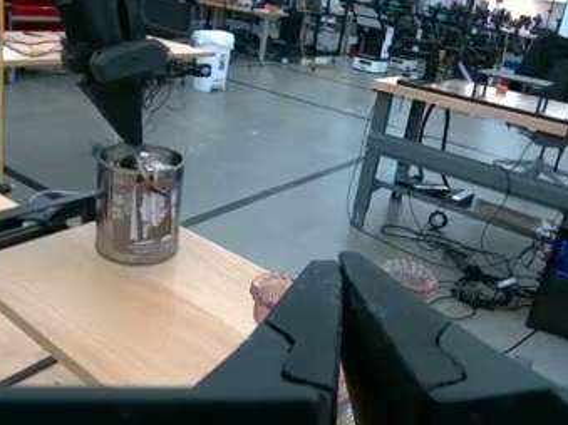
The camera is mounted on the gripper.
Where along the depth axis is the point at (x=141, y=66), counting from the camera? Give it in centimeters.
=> About 41.6 centimeters.
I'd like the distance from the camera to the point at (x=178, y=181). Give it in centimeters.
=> It's roughly 48.4 centimeters from the lens.
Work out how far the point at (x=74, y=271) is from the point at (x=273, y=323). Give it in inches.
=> That's roughly 16.9 inches.
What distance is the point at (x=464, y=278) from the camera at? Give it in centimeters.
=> Depth: 265.2 centimeters.
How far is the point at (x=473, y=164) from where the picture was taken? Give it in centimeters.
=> 258.1 centimeters from the camera.
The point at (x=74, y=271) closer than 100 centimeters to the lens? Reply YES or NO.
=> YES
